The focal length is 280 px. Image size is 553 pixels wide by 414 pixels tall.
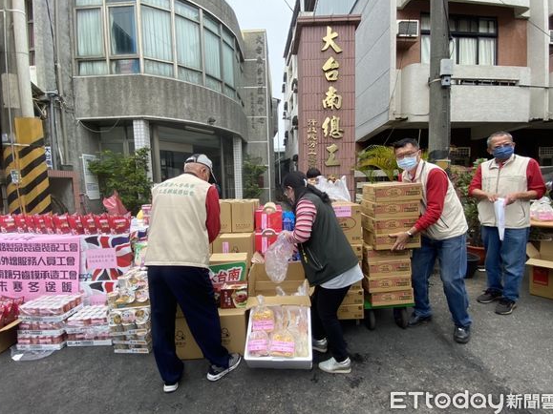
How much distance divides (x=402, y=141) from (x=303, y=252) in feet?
5.11

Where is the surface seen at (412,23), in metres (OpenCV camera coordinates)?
(3.73, -5.05, 7.75)

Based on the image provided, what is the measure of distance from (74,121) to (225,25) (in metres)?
6.39

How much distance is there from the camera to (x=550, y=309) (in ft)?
10.6

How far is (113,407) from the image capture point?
81.9 inches

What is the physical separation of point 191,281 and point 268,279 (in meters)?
1.36

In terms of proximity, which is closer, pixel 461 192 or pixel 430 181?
pixel 430 181

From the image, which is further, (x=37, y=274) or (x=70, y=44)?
(x=70, y=44)

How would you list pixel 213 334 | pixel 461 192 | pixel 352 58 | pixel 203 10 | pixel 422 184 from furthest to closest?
1. pixel 203 10
2. pixel 352 58
3. pixel 461 192
4. pixel 422 184
5. pixel 213 334

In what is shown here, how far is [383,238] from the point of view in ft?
8.97

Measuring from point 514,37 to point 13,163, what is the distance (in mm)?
13167

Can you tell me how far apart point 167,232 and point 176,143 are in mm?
8541

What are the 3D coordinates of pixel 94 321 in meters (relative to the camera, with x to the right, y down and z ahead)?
(-1.82, 1.15, 2.85)

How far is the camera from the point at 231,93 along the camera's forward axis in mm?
11323

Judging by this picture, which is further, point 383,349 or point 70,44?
point 70,44

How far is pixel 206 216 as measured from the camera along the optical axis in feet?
7.32

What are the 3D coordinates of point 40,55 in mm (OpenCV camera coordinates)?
(-5652, -3628, 6815)

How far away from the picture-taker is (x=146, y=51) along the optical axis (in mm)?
7912

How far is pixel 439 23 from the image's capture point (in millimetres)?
4009

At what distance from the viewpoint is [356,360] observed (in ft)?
8.24

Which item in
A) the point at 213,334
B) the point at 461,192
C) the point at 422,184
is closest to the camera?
the point at 213,334

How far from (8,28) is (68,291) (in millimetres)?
4504

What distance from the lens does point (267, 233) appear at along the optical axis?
3.87 metres
